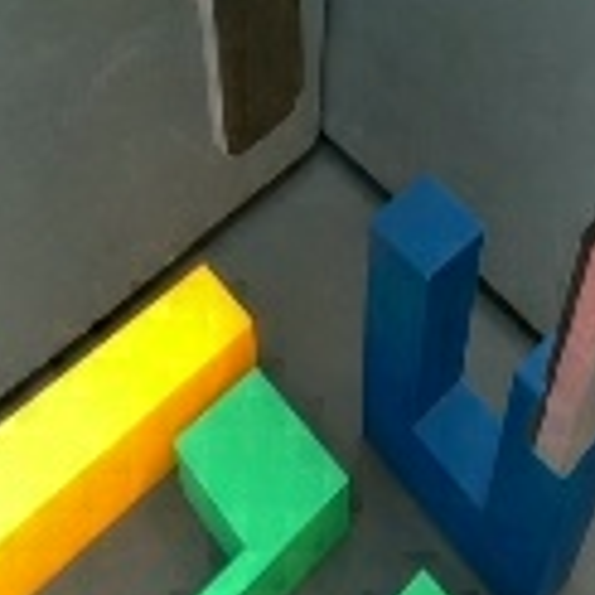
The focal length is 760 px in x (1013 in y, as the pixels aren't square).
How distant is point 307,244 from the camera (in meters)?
0.41

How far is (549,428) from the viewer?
0.12m

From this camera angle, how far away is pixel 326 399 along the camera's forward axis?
0.36 m

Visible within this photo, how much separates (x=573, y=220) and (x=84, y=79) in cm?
24.1

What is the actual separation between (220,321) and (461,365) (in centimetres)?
10.6

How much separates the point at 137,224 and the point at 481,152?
6.95 inches

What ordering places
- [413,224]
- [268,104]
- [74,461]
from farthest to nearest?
1. [74,461]
2. [413,224]
3. [268,104]

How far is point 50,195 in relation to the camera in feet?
1.22

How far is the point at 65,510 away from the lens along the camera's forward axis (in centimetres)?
30.4

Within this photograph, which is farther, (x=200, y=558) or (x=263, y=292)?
(x=263, y=292)

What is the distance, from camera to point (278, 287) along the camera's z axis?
1.305ft

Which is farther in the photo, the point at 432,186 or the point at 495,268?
the point at 495,268

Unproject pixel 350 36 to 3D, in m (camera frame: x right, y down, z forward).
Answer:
(0.031, -0.111, 0.443)

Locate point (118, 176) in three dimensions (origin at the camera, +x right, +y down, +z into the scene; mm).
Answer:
(-88, -44, 389)

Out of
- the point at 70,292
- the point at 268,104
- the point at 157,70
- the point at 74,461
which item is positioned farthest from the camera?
the point at 157,70

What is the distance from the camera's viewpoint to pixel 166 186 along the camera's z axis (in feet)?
1.32

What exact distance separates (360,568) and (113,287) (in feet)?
0.54

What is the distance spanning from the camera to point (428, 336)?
0.908 ft

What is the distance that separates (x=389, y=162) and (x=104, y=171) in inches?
5.93

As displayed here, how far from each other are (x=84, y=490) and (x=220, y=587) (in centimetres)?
6.8

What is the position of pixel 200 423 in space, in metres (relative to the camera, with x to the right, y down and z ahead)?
(-0.040, 0.040, 0.318)

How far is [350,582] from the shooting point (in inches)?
12.15
